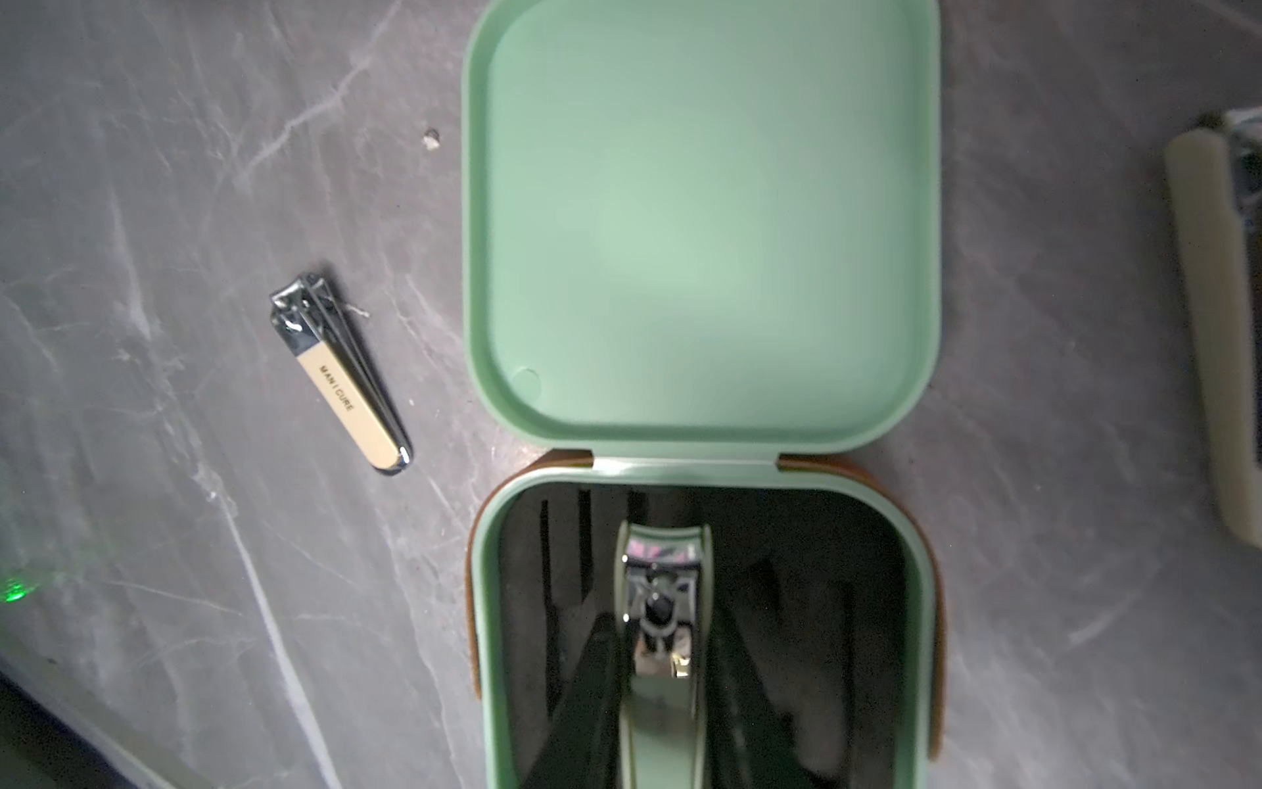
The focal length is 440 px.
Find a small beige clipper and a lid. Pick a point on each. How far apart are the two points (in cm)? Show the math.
Small beige clipper: at (309, 319), depth: about 12.3 cm
Lid: at (703, 146), depth: about 10.4 cm
Gap across the image: about 11.2 cm
Depth gap = 12.3 - 10.4 = 1.9 cm
Total distance = sqrt(gap across the image^2 + depth gap^2) = sqrt(11.2^2 + 1.9^2) = 11.4 cm
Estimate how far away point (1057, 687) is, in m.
0.11
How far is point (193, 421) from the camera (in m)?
0.14
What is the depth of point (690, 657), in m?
0.07
